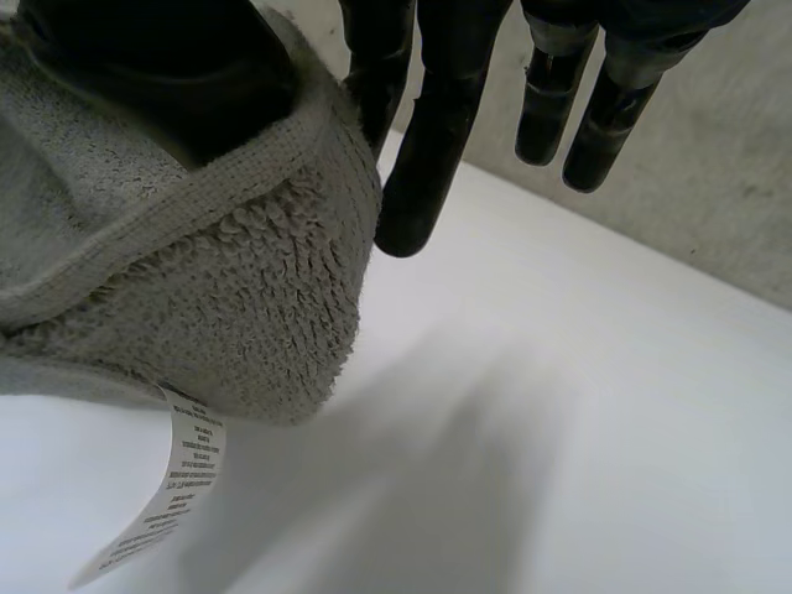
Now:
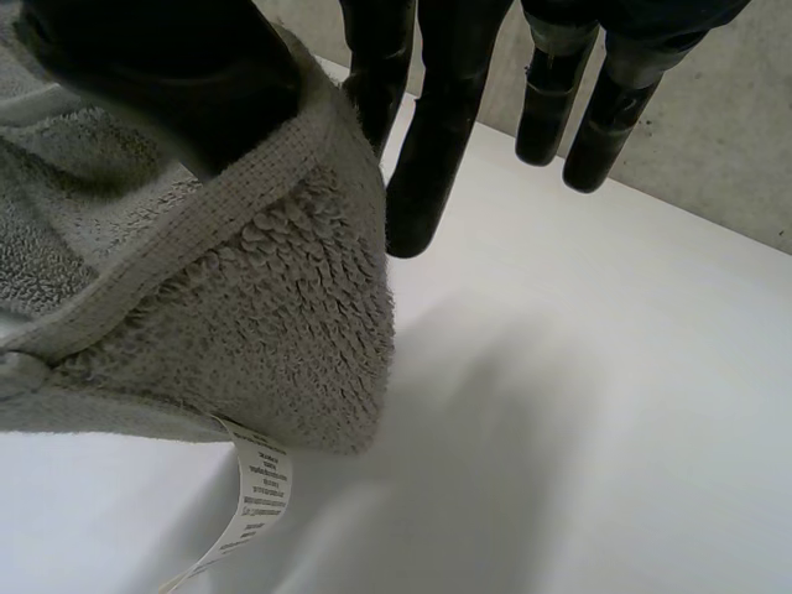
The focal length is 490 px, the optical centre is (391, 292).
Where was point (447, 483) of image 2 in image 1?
[372, 491]
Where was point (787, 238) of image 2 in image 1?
[698, 255]
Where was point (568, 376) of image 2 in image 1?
[492, 387]
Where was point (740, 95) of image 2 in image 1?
[654, 126]
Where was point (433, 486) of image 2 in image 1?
[359, 495]
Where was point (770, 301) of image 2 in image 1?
[680, 314]
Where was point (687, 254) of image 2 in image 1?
[609, 270]
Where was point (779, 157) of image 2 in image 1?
[688, 183]
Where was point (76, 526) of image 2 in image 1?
out of view
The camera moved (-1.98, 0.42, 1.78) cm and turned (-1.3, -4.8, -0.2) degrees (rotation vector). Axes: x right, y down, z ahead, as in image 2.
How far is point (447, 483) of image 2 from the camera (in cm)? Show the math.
In image 1: (372, 491)
Lens distortion: small
Corrected for the turn = (372, 491) rotated by (1.3, 4.8, 0.2) degrees = (412, 478)
Disparity in x = 412 − 447 = -35 px
Pixels from centre = 412 − 391 = 21 px
Depth = (focal length × move right − pixels from centre × move ahead) / disparity = (490 × (-1.98) − 21 × 1.78) / (-35) = (-970.2 − 37.38) / (-35) = -1007.58 / (-35) = 28.8 cm
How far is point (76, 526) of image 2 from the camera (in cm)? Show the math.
In image 1: out of view, so can't triangulate
Depth ≈ 24.1 cm
